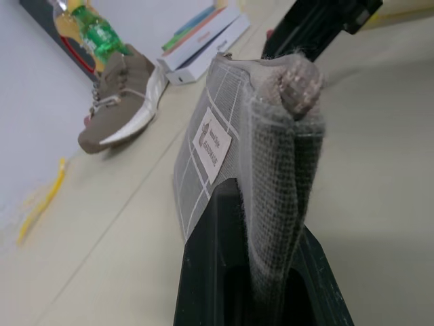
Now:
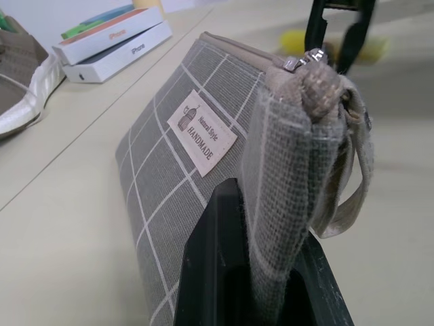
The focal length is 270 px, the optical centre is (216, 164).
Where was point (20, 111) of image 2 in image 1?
[142, 114]
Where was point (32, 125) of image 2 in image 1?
[151, 124]
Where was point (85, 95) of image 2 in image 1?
[185, 93]
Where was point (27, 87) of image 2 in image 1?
[144, 95]
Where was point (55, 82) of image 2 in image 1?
[162, 87]
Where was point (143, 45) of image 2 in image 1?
[226, 41]
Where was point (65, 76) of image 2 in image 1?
[168, 81]
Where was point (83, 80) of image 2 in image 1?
[182, 82]
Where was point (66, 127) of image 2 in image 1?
[174, 121]
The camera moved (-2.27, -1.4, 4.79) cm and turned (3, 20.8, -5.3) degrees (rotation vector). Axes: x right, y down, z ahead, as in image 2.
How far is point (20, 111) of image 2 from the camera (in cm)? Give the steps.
In image 1: (142, 114)
Lens distortion: small
With the camera's turn undone = (142, 114) rotated by (-3, -20.8, 5.3) degrees = (26, 108)
Parallax in x = 26 − 20 = 6 px, too small to triangulate
Depth ≈ 32.9 cm
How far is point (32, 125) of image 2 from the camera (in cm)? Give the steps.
In image 1: (151, 124)
Lens distortion: small
With the camera's turn undone = (151, 124) rotated by (-3, -20.8, 5.3) degrees = (37, 121)
Parallax in x = 37 − 32 = 5 px, too small to triangulate
Depth ≈ 34.1 cm
